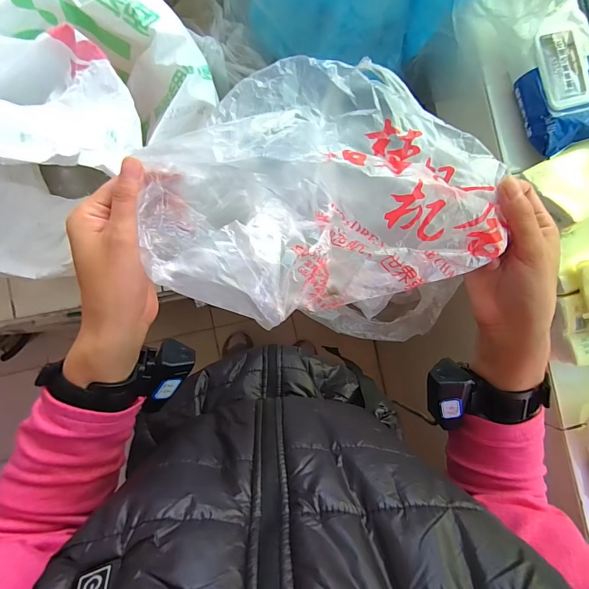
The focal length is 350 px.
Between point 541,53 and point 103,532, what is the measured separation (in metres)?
0.606

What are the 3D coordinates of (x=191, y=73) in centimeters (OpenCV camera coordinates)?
(-10.8, -23.5, 38.1)

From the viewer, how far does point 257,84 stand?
0.245 m

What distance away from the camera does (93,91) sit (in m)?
0.400

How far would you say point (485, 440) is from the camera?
320 millimetres

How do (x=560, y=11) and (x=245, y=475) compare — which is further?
(x=560, y=11)

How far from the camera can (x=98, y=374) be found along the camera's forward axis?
10.49 inches

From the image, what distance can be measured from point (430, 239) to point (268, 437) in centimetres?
18.3

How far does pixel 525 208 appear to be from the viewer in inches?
9.49

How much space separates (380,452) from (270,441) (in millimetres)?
79

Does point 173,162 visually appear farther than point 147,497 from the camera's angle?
Yes

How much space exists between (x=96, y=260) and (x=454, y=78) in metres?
0.511

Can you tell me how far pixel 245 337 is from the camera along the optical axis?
1.370m

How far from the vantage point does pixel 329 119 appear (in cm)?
24.9

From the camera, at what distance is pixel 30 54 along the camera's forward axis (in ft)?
1.296

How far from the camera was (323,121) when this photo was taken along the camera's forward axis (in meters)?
0.249

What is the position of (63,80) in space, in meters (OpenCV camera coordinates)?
(-0.265, -0.246, 0.422)

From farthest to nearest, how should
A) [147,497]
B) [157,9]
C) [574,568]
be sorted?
[157,9], [574,568], [147,497]

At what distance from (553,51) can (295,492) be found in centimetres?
54.1

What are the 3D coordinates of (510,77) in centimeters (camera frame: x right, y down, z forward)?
(27.2, -27.1, 42.6)

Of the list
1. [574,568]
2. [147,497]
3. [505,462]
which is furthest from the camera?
[505,462]

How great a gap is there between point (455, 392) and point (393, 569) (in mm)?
169

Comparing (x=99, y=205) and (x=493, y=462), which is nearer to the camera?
(x=99, y=205)
